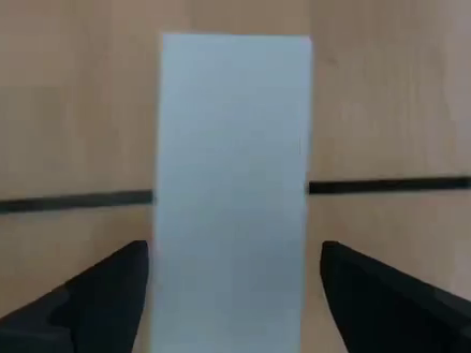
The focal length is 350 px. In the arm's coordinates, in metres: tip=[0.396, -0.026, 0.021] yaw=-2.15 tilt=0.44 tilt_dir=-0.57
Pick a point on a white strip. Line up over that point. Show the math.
White strip: at (236, 82)
Where the gripper would land: (232, 248)
Gap right in the image ≈ 0.002 m
Gap up in the image ≈ 0.062 m
Image right, in the arm's axes = (cos(yaw), sin(yaw)) = (cos(-2.15), sin(-2.15)) = (-0.547, -0.837)
Image up, in the arm's axes = (-sin(yaw), cos(yaw)) = (0.837, -0.547)
Move = gap right · image right + gap up · image up = 0.002 · (-0.547, -0.837) + 0.062 · (0.837, -0.547) = (0.051, -0.036) m
Goal = tip + move = (0.396, -0.026) + (0.051, -0.036) = (0.447, -0.062) m
Distance to move = √(0.051² + (-0.036)²) = 0.062 m
Lined up before the move (within 0.02 m)? 0.062 ≥ 0.02, so no
